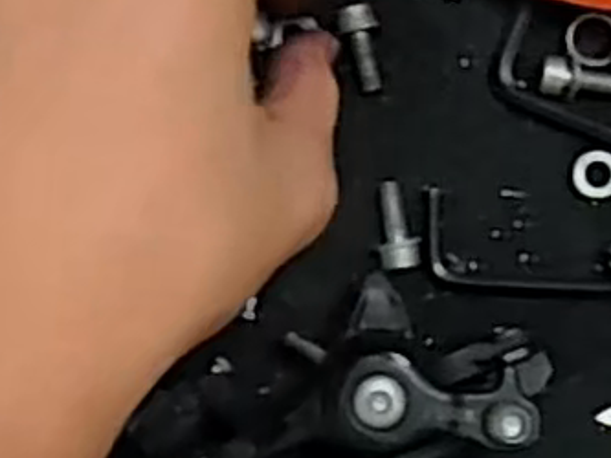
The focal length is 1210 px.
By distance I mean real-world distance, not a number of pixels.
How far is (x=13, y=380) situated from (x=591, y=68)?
156mm

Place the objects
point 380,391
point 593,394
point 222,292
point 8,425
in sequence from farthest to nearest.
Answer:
point 593,394, point 380,391, point 222,292, point 8,425

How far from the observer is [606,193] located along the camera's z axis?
287 mm

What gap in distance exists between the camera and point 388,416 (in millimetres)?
252

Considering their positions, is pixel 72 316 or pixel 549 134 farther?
pixel 549 134

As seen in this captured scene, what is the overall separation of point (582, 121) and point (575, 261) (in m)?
0.03

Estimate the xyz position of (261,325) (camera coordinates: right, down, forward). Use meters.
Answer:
(-0.011, 0.023, 0.299)

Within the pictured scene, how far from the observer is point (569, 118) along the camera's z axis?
28.9 centimetres

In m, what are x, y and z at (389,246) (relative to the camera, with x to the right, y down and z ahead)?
(0.020, 0.004, 0.291)

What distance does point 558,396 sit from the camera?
0.28m

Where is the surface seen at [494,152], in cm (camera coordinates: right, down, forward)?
(4.6, -1.9, 29.4)

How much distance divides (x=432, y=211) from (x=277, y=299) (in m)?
0.04

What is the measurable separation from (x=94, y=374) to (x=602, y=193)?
13.7cm

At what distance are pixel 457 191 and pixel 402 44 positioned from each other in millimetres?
39

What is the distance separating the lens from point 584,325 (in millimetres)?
284

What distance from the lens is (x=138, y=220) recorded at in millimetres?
208

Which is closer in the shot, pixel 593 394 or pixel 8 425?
pixel 8 425

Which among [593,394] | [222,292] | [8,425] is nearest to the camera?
[8,425]

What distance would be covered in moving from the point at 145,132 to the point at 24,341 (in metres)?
0.04

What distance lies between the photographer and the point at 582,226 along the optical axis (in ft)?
0.95

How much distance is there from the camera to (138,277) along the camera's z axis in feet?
0.69

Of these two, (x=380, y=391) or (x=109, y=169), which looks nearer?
(x=109, y=169)

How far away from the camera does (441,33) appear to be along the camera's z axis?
0.976 feet
